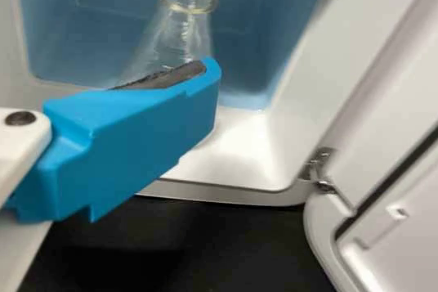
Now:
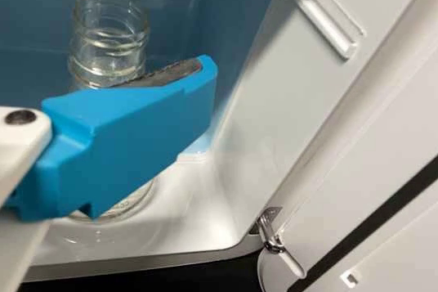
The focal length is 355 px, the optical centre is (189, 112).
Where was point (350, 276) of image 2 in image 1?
[399, 210]
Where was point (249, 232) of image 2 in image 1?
[299, 176]
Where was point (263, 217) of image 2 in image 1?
[316, 159]
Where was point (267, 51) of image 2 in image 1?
out of view
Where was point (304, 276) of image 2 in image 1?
[350, 214]
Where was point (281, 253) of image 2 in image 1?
[330, 193]
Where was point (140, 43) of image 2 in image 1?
out of view
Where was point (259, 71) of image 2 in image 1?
[325, 18]
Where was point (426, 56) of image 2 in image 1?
out of view
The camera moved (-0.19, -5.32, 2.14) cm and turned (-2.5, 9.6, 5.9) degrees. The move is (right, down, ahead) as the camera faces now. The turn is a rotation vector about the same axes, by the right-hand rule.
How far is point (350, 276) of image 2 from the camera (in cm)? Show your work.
Same point in image 1: (399, 210)
Lens distortion: small
Without the rotation = (399, 210) rotated by (2.5, -9.6, -5.9) degrees = (331, 169)
Parallax in y = 169 - 276 = -107 px
Pixels from centre = 169 - 112 = 57 px
Depth = (focal length * move down - pixels from centre * move ahead) / parallax = (355 * (-5.32) - 57 * 2.14) / (-107) = (-1888.6 - 121.98) / (-107) = -2010.58 / (-107) = 18.8 cm
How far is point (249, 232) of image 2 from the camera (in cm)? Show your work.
Same point in image 1: (299, 176)
Lens distortion: small
Without the rotation = (299, 176) rotated by (2.5, -9.6, -5.9) degrees = (241, 150)
Parallax in y = 150 - 232 = -82 px
Pixels from centre = 150 - 112 = 38 px
Depth = (focal length * move down - pixels from centre * move ahead) / parallax = (355 * (-5.32) - 38 * 2.14) / (-82) = (-1888.6 - 81.32) / (-82) = -1969.92 / (-82) = 24.0 cm
